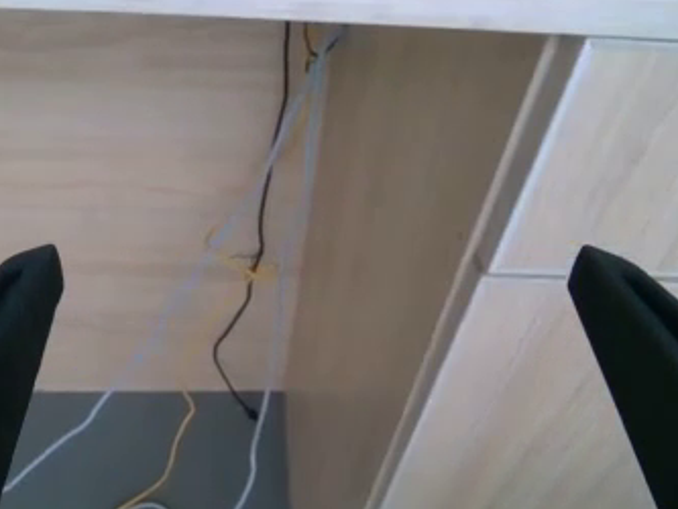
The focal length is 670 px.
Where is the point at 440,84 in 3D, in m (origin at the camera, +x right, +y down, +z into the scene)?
(0.058, -0.099, 0.410)

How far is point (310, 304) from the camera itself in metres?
0.895

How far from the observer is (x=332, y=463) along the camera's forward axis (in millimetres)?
734

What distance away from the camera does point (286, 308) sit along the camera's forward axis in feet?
3.453

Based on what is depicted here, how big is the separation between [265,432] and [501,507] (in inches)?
25.09

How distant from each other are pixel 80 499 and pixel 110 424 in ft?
0.446

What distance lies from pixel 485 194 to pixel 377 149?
21.3 cm

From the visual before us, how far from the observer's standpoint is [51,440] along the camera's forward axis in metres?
1.073

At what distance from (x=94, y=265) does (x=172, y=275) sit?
11.3 cm

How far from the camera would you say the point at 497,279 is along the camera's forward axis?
0.361 m

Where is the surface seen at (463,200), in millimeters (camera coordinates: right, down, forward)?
(65, -28, 377)

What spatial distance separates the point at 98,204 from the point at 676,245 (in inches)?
28.37

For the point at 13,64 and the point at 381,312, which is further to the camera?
the point at 13,64

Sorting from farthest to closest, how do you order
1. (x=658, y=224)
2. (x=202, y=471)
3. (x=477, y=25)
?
(x=202, y=471) > (x=658, y=224) > (x=477, y=25)

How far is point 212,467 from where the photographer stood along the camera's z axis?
1.090 metres

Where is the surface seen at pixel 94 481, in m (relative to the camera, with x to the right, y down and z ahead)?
(-0.400, 0.371, 1.039)

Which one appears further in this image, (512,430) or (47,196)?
(47,196)

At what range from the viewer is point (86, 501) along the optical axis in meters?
1.016

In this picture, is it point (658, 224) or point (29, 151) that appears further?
point (29, 151)

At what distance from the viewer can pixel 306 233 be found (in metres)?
0.915

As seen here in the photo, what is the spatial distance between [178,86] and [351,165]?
0.867 ft

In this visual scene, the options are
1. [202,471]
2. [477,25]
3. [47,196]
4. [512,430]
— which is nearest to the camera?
[477,25]

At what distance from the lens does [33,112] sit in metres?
0.778
